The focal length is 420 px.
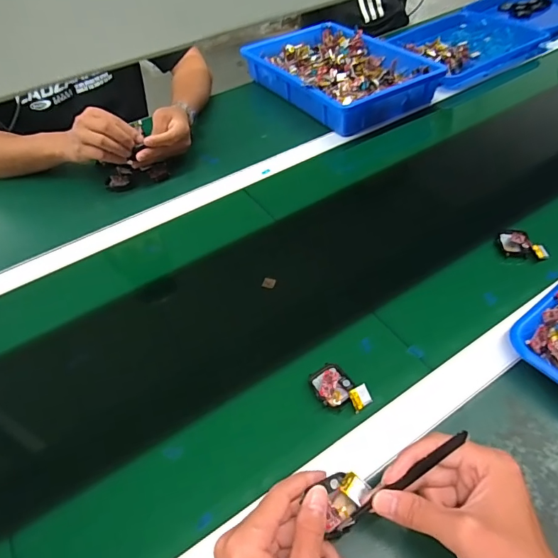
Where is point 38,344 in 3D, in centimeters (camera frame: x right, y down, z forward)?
(-41.4, 11.3, 72.5)

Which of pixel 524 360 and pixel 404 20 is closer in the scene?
pixel 524 360

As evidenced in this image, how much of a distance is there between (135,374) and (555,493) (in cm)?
71.4

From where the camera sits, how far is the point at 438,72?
76.0cm

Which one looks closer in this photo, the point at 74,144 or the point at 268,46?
the point at 74,144

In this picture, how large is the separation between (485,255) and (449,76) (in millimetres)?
448

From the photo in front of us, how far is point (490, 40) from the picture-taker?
956 mm

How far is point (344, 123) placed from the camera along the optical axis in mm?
717

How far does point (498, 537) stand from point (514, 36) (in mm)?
1073

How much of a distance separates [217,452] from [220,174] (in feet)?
1.484

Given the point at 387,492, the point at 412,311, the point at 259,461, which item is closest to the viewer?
the point at 387,492

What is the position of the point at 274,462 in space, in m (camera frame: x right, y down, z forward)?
(-0.004, 0.171, 0.393)

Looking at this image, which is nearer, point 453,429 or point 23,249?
point 453,429

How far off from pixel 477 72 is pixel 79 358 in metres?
0.959

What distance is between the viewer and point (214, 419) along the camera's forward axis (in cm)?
42.1

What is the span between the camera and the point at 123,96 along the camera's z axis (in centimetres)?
88.8

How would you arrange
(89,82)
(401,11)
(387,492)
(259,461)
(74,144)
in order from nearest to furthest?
(387,492), (259,461), (74,144), (89,82), (401,11)

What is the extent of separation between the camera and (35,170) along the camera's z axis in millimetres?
700

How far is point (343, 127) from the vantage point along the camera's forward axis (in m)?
0.722

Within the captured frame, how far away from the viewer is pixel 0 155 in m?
0.680

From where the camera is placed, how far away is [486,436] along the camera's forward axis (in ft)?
1.291

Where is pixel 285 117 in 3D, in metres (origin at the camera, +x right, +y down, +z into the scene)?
(0.013, -0.312, 0.812)
